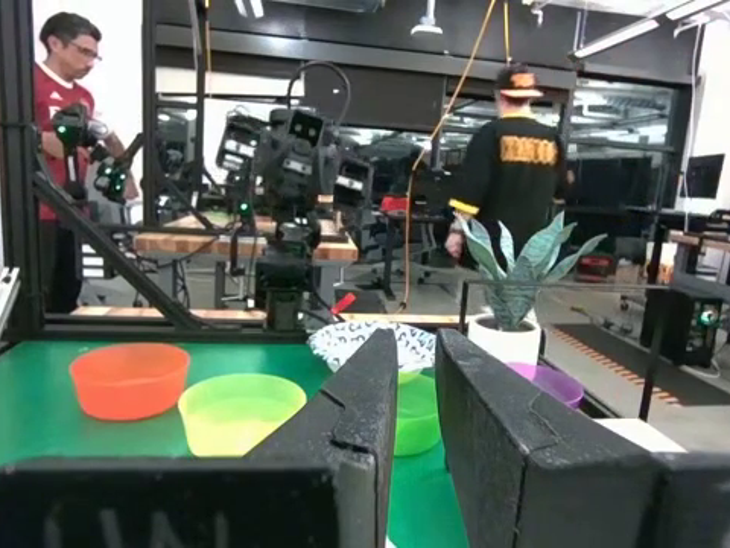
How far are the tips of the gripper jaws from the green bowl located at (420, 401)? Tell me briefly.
It measures 0.426m.
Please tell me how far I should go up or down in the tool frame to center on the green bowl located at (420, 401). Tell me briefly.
Go 0.249m down.
